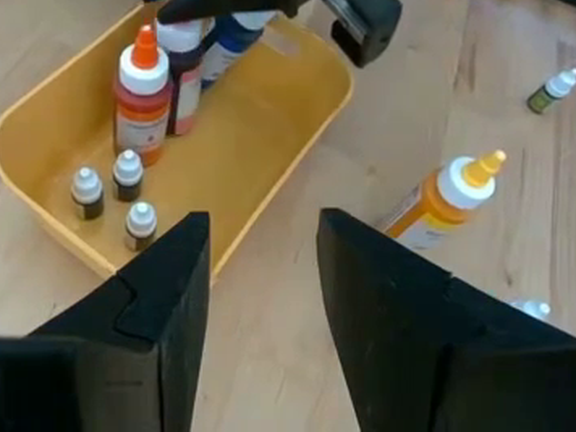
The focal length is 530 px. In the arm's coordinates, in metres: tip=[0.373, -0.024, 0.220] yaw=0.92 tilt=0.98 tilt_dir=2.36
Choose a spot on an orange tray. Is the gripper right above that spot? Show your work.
Orange tray: pixel (267, 109)
Spot straight below the gripper: (154, 408)
Error right in the picture ≈ 0.072 m
Error up in the picture ≈ 0.211 m
Picture right, in the arm's axes = (cos(yaw), sin(yaw)) = (cos(0.92), sin(0.92)) = (0.606, 0.796)
Picture up, in the arm's axes = (-sin(yaw), cos(yaw)) = (-0.796, 0.606)
Move = error right × picture right + error up × picture up = 0.072 × (0.606, 0.796) + 0.211 × (-0.796, 0.606) = (-0.124, 0.185) m
Target = tip + move = (0.373, -0.024) + (-0.124, 0.185) = (0.249, 0.161) m
Length of the move = √((-0.124)² + 0.185²) = 0.223 m
Lined up (within 0.02 m)? 0.223 ≥ 0.02, so no
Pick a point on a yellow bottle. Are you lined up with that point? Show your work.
Yellow bottle: pixel (458, 186)
Spot straight below the gripper: (154, 408)
Error right in the picture ≈ 0.153 m
Error up in the picture ≈ 0.101 m
Picture right, in the arm's axes = (cos(yaw), sin(yaw)) = (cos(0.92), sin(0.92)) = (0.606, 0.796)
Picture up, in the arm's axes = (-sin(yaw), cos(yaw)) = (-0.796, 0.606)
Move = error right × picture right + error up × picture up = 0.153 × (0.606, 0.796) + 0.101 × (-0.796, 0.606) = (0.012, 0.183) m
Target = tip + move = (0.373, -0.024) + (0.012, 0.183) = (0.385, 0.159) m
Length of the move = √(0.012² + 0.183²) = 0.183 m
Lined up (within 0.02 m)? 0.183 ≥ 0.02, so no
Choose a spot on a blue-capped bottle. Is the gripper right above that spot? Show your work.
Blue-capped bottle: pixel (235, 33)
Spot straight below the gripper: (154, 408)
Error right in the picture ≈ 0.027 m
Error up in the picture ≈ 0.198 m
Picture right, in the arm's axes = (cos(yaw), sin(yaw)) = (cos(0.92), sin(0.92)) = (0.606, 0.796)
Picture up, in the arm's axes = (-sin(yaw), cos(yaw)) = (-0.796, 0.606)
Move = error right × picture right + error up × picture up = 0.027 × (0.606, 0.796) + 0.198 × (-0.796, 0.606) = (-0.141, 0.141) m
Target = tip + move = (0.373, -0.024) + (-0.141, 0.141) = (0.232, 0.117) m
Length of the move = √((-0.141)² + 0.141²) = 0.199 m
Lined up (within 0.02 m)? 0.199 ≥ 0.02, so no
